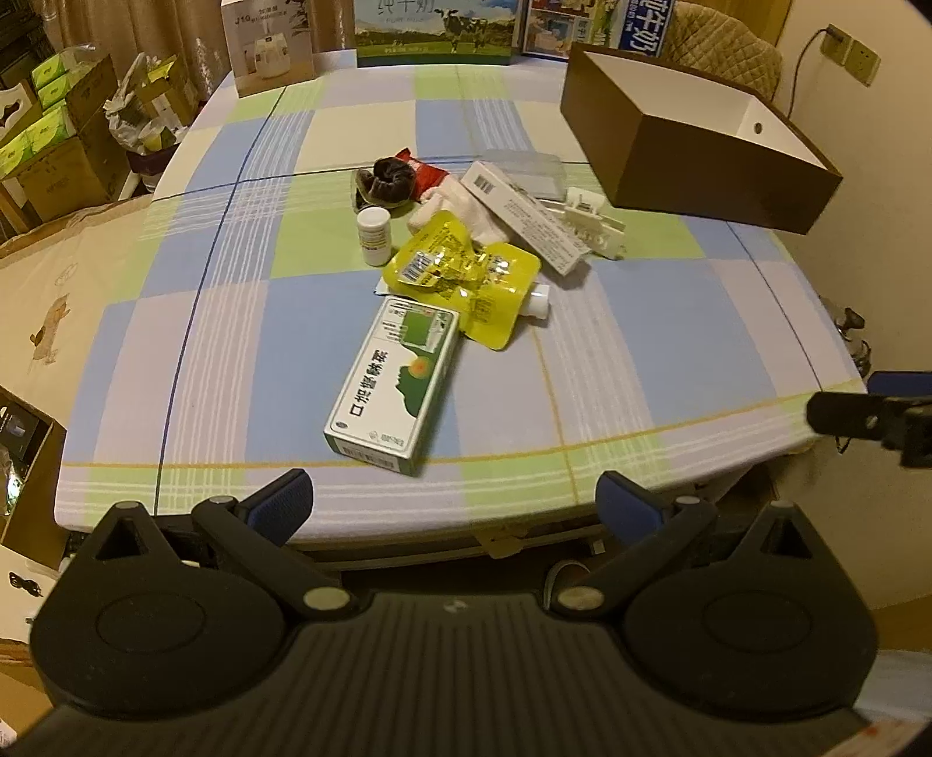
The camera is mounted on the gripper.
Which is more close to camera, the appliance box near (268,46) or the table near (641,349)?
the table

Let's figure out how wide the green-and-white medicine box near (391,384) is. [millimetres]
around 58 millimeters

Measure how far the appliance box near (268,46) and the yellow spouted pouch near (466,279) are from each other. [millimetres]
around 562 millimeters

Say the depth of the white clip. [millimetres]
around 359 millimeters

What's the camera's distance to the long white box near (524,218)? [millimetres]
around 344 millimeters

